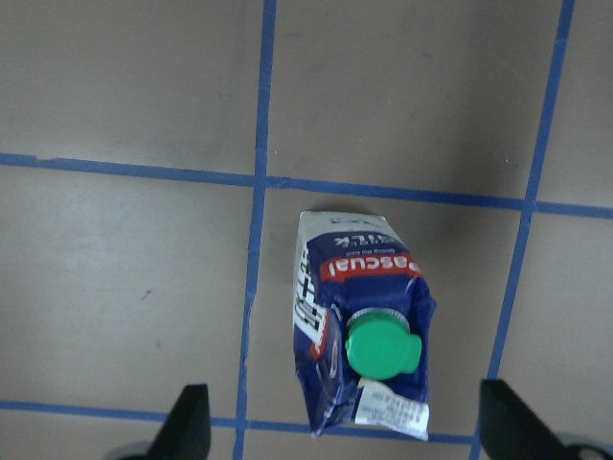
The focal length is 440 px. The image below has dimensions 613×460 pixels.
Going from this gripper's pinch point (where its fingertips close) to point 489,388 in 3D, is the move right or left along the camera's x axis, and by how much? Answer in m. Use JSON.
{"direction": "right", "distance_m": 0.045}

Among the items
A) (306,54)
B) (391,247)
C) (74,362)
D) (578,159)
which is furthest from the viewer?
(74,362)

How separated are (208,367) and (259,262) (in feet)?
0.387

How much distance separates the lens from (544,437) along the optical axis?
111 mm

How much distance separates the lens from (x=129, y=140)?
1.225 ft

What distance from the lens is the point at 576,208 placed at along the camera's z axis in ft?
1.294

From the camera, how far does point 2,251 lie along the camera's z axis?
39.4 cm

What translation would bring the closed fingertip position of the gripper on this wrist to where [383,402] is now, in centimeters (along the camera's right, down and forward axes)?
(2.3, 2.4, 5.2)

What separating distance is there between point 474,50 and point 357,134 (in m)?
0.116

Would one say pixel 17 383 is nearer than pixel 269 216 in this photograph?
No

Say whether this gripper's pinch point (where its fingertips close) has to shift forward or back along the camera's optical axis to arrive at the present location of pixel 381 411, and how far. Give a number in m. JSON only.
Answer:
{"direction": "forward", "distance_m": 0.050}

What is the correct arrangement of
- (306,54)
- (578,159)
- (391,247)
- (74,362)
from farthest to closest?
(74,362) > (578,159) > (306,54) > (391,247)

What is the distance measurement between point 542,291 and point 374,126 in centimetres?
22.2

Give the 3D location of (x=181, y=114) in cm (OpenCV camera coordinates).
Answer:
(-10.9, -9.4, 36.9)

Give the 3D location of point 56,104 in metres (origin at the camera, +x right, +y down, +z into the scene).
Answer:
(-0.212, -0.101, 0.365)

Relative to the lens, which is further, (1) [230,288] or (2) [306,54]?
(1) [230,288]

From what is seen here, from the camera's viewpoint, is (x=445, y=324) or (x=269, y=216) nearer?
(x=269, y=216)

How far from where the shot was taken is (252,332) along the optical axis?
0.417m

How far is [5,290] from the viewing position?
0.403m

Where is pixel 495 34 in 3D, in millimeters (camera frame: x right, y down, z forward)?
(149, -157, 359)

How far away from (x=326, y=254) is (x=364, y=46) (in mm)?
199

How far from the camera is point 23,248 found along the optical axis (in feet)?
1.292

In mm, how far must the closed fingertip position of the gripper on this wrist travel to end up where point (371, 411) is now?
60

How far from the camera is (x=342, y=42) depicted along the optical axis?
0.358 meters

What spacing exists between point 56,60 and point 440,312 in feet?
1.302

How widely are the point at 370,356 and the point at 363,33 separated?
0.263 meters

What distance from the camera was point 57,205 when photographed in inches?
15.17
